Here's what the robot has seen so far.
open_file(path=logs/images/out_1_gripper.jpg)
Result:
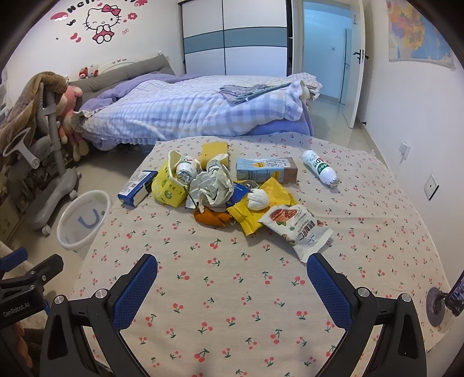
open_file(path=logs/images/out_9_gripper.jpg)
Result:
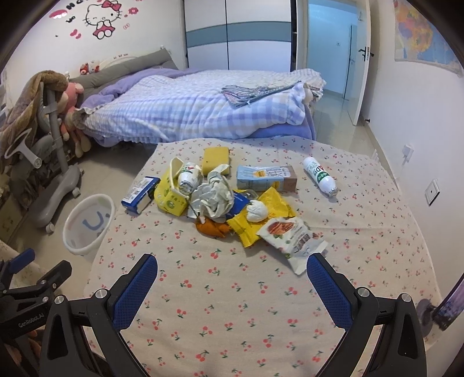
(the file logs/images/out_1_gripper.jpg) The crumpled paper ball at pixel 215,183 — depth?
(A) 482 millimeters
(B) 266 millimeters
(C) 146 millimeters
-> B
